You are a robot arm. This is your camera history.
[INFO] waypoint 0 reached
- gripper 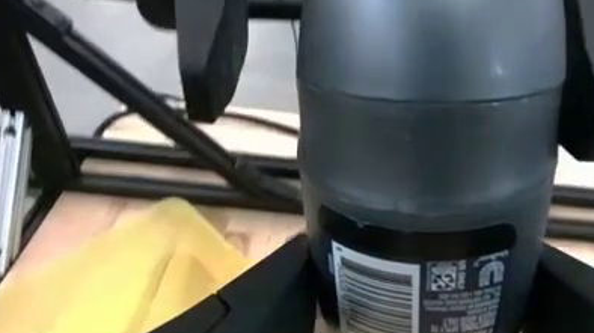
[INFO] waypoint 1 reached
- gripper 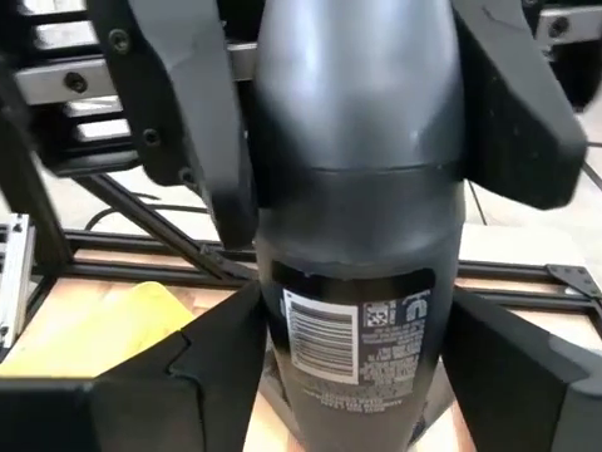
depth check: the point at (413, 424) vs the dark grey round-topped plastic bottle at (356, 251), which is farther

point at (413, 424)

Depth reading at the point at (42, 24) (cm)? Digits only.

11.6

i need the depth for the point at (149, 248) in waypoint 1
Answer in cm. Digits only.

58.0

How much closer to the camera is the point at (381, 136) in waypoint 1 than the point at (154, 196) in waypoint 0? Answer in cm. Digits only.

50.5

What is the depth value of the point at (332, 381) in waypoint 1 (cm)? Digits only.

8.6

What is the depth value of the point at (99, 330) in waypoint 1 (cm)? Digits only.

44.1

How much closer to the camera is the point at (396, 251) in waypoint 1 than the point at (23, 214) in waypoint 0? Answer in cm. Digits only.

45.7

